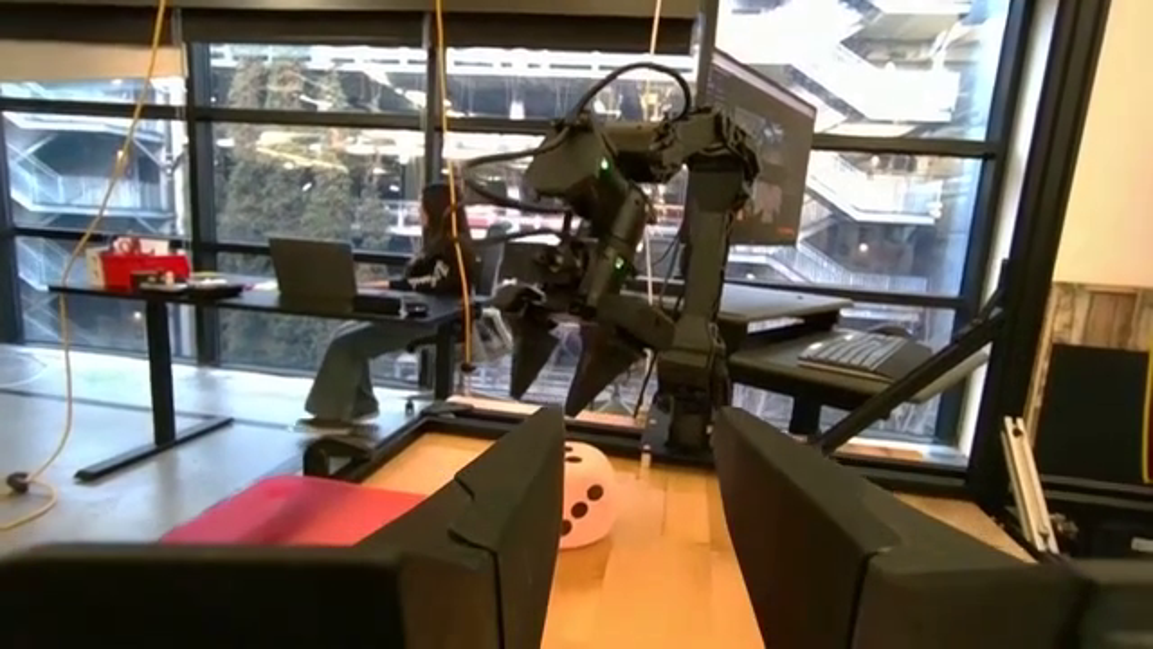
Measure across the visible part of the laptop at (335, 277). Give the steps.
Physical size ~ 19.2 cm
Edge pixels: (332, 304), (339, 243)
Apparent size = sqrt((339 - 332)**2 + (304 - 243)**2) = 61 px
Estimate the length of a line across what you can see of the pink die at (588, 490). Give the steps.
Physical size ~ 8.7 cm
Edge pixels: (586, 544), (591, 447)
Apparent size = sqrt((591 - 586)**2 + (544 - 447)**2) = 97 px
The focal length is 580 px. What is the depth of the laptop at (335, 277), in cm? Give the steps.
Depth = focal length * physical size / apparent size = 580 * 19.2 / 61 = 182.6 cm
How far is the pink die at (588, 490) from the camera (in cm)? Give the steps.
Depth = focal length * physical size / apparent size = 580 * 8.7 / 97 = 52.0 cm
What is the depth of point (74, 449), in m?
2.137
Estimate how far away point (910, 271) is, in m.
2.562
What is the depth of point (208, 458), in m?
2.148
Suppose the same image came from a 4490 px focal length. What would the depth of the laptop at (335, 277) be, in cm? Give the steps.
Depth = focal length * physical size / apparent size = 4490 * 19.2 / 61 = 1413.2 cm
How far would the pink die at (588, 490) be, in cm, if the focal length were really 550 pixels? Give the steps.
Depth = focal length * physical size / apparent size = 550 * 8.7 / 97 = 49.3 cm
